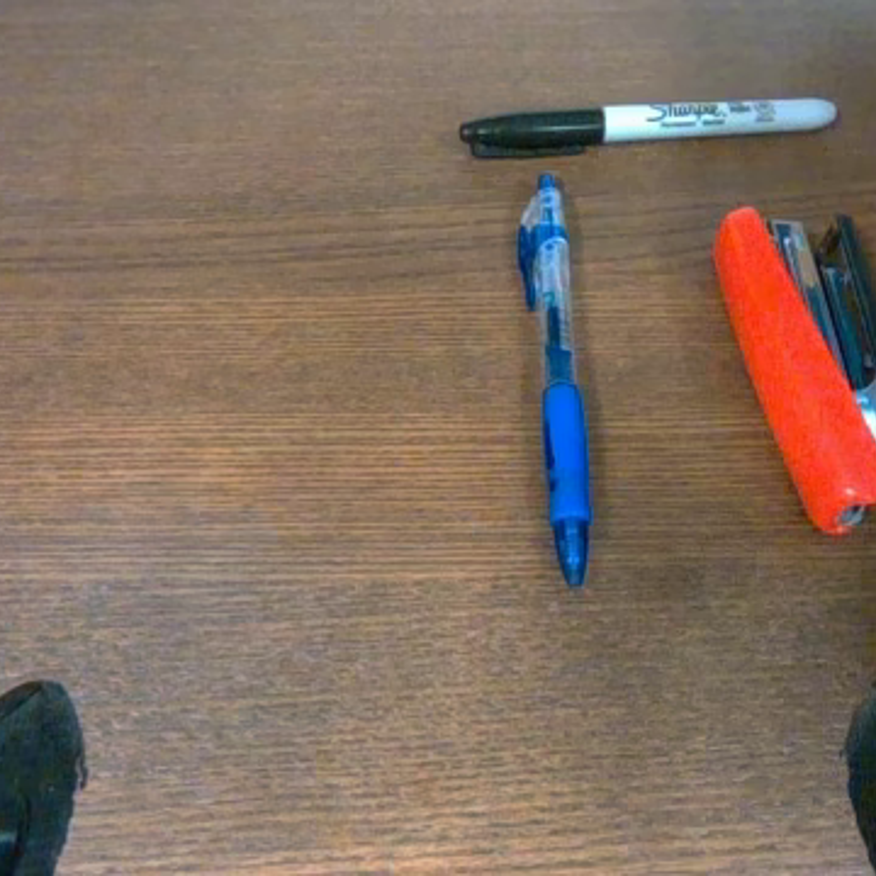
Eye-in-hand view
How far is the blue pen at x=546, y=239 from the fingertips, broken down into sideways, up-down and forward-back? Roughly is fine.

1 inch right, then 1 inch up, then 7 inches forward

